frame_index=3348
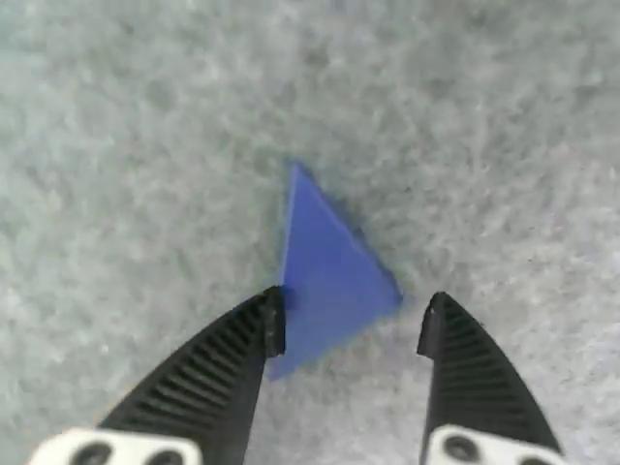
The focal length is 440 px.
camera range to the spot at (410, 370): 140 mm.
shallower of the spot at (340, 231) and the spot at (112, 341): The spot at (340, 231).
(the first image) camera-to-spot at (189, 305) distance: 132 mm.
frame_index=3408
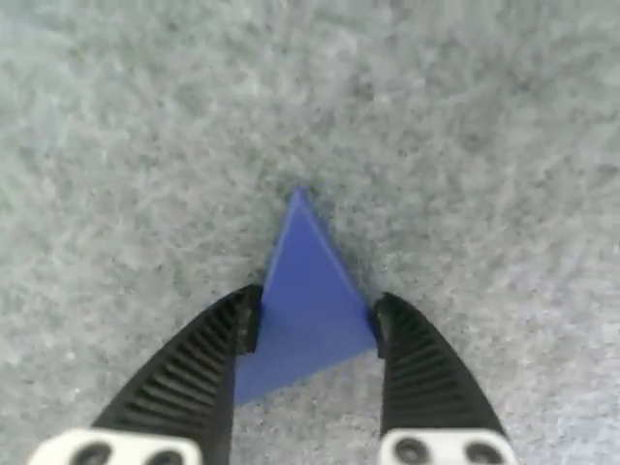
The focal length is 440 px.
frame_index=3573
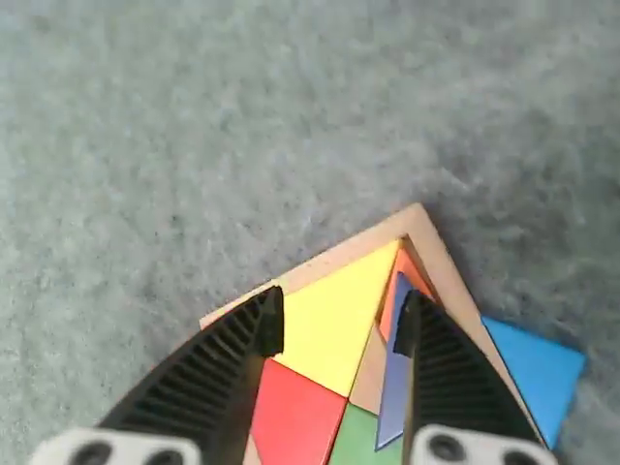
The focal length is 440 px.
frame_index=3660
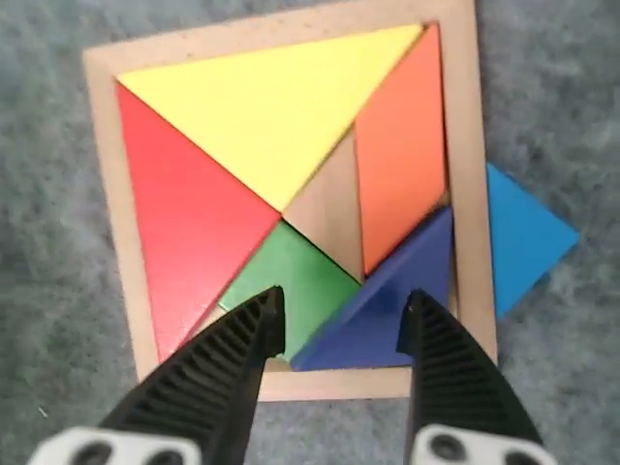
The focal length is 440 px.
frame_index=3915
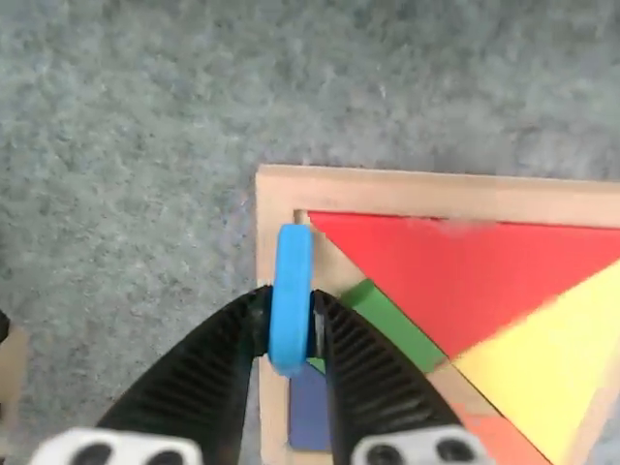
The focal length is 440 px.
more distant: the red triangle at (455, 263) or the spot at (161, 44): The red triangle at (455, 263).
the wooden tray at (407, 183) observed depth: 128 mm.
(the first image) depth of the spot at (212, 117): 110 mm.
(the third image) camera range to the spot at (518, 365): 159 mm.
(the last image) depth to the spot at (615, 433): 196 mm.
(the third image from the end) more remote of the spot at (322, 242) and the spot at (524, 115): The spot at (322, 242).
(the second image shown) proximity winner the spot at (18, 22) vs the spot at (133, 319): The spot at (18, 22).
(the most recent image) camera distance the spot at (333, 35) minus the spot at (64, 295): -34 mm.
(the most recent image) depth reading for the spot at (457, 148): 132 mm.
